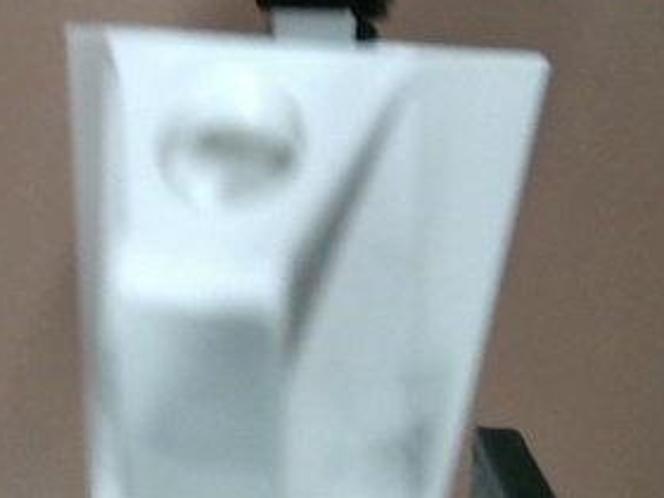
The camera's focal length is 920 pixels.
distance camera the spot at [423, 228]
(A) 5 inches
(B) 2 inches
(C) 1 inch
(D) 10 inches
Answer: D
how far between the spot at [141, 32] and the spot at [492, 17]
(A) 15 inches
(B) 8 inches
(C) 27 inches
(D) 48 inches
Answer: B
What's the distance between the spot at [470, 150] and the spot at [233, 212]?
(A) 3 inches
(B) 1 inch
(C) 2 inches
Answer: A
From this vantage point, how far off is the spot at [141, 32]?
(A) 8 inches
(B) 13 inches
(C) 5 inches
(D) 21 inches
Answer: D
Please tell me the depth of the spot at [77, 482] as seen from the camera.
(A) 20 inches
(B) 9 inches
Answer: A
